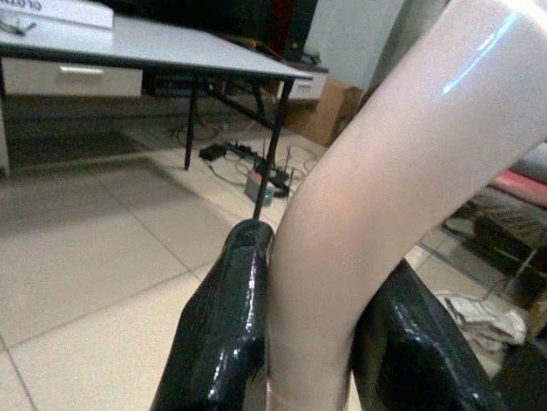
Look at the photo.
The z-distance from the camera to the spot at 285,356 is three inches.
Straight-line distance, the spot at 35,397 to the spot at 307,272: thirty-eight inches.
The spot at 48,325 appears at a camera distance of thirty-five inches.
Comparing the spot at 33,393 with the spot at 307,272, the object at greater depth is the spot at 33,393.
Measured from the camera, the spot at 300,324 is three inches away.
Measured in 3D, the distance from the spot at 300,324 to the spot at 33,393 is thirty-seven inches.
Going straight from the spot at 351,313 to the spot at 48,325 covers forty-one inches.
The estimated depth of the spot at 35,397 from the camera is thirty inches.
